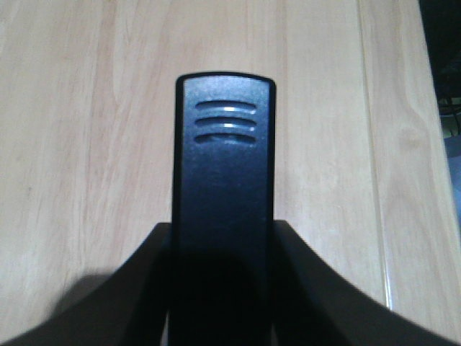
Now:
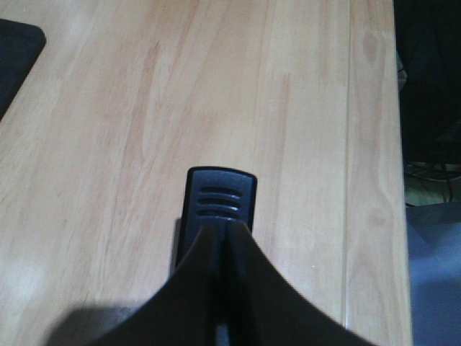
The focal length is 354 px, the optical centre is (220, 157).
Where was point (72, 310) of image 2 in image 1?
[52, 293]
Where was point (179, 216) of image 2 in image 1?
[170, 165]
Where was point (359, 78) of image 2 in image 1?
out of view
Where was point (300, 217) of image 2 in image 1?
[317, 151]
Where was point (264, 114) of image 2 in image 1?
[259, 34]
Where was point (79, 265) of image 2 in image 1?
[53, 239]
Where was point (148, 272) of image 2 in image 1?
[139, 237]
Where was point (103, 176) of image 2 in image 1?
[70, 131]
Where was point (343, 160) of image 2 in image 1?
[362, 77]
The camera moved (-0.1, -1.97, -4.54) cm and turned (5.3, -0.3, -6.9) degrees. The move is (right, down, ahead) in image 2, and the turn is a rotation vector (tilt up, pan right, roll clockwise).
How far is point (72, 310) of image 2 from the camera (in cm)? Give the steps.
Match in image 1: (52, 293)
Lens distortion: small
With the camera's turn undone = (52, 293) rotated by (-5.3, 0.3, 6.9) degrees = (30, 309)
Disparity in x = 30 - 72 = -42 px
Pixels from centre = 30 - 220 = -190 px
Depth = (focal length × move right - pixels from centre × move ahead) / disparity = (354 × (-0.1) - (-190) × (-4.54)) / (-42) = (-35.4 - 862.6) / (-42) = -898 / (-42) = 21.4 cm
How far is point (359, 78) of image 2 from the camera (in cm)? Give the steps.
Match in image 1: out of view, so can't triangulate
Depth ≈ 29.7 cm
